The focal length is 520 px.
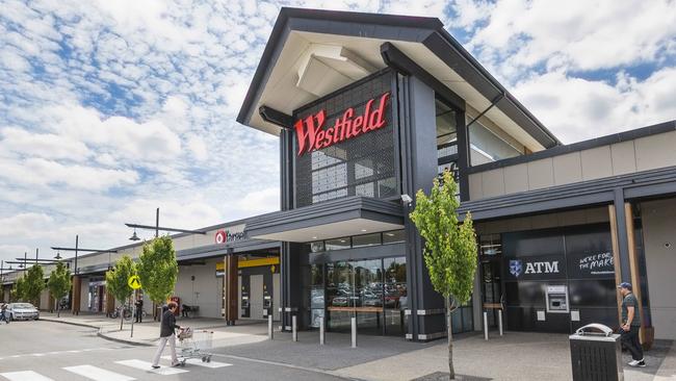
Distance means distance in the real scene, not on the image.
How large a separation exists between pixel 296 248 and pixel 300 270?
92 cm

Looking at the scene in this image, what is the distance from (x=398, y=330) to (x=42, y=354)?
37.7 feet

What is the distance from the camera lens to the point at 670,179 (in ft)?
40.3

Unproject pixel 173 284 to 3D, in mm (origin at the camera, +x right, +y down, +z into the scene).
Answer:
(-7571, 4323, 23719)

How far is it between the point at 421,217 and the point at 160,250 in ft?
53.0

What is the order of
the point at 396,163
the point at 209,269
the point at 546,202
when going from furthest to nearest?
the point at 209,269, the point at 396,163, the point at 546,202

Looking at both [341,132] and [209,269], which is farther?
[209,269]

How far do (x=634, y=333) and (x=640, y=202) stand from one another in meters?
5.85

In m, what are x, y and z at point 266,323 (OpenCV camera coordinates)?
(-3.74, 6.97, 27.12)

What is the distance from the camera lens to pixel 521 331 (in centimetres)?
1819

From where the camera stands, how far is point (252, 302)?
99.5 feet

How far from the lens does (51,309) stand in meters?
55.7

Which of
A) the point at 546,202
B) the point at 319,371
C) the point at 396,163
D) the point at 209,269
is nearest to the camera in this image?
the point at 319,371

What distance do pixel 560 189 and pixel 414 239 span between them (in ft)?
16.2

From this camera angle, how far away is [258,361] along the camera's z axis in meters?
13.7

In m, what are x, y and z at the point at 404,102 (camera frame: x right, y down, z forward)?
(2.27, -3.02, 17.73)

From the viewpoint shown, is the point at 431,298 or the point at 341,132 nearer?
the point at 431,298

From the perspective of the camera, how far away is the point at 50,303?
5844 centimetres

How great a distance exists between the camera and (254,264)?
3027 centimetres

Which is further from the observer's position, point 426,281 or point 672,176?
point 426,281

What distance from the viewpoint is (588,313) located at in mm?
16641

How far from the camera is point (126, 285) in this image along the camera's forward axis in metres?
29.6

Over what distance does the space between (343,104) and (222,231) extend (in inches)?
482
